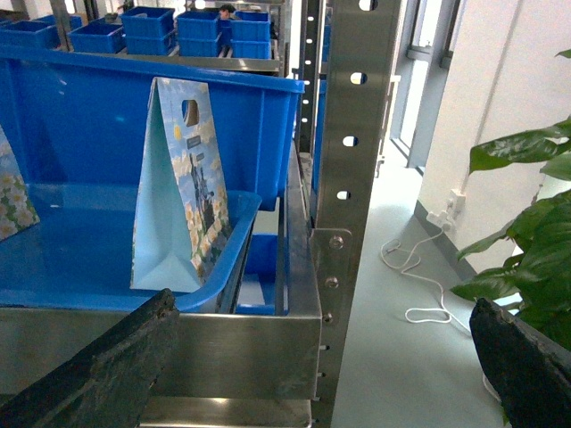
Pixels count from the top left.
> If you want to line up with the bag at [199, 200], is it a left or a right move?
Left.
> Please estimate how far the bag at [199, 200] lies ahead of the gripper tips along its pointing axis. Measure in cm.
18.2 centimetres.
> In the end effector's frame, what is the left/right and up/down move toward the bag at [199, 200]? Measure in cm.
Left by 8.9 centimetres, then down by 6.0 centimetres.
